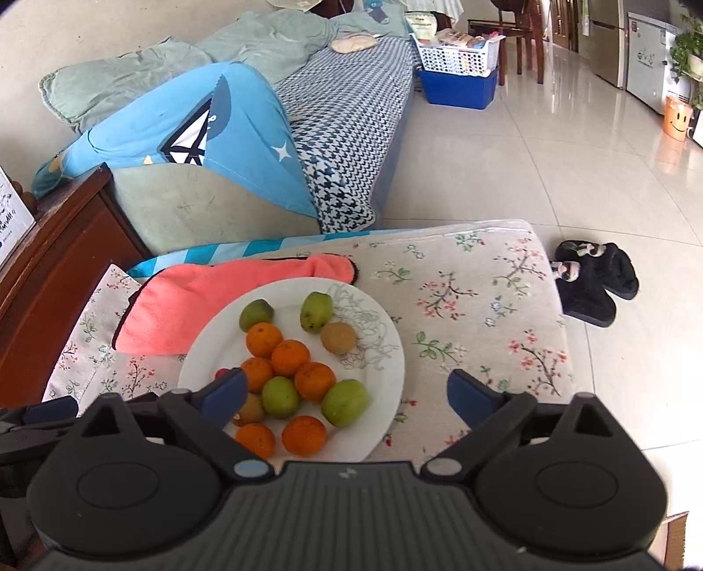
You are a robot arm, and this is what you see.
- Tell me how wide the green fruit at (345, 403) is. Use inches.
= 1.5
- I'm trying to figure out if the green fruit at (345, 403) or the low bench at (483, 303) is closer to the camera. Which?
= green fruit
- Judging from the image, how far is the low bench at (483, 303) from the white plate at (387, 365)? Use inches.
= 4.3
